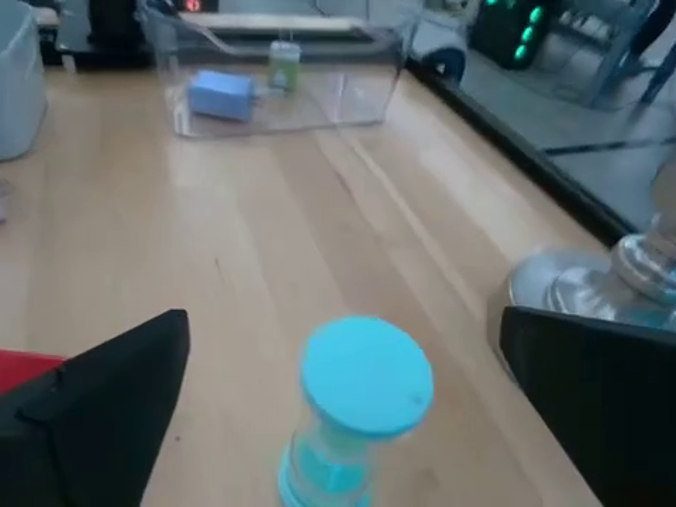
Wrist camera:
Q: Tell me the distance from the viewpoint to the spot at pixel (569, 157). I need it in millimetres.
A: 2479
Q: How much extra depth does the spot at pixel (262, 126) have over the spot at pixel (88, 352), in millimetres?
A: 365
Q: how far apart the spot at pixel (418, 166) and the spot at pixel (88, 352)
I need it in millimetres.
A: 399
